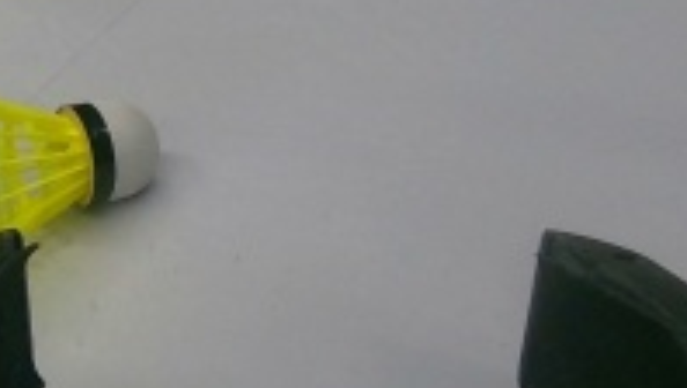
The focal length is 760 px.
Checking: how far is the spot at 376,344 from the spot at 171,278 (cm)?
Between the spot at 376,344 and the spot at 171,278, the distance is 5.1 cm.
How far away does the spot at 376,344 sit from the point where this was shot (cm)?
In camera coordinates, the spot at 376,344 has a depth of 15.8 cm.
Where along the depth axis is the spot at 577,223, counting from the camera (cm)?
The distance from the camera to the spot at 577,223 is 18.5 cm.
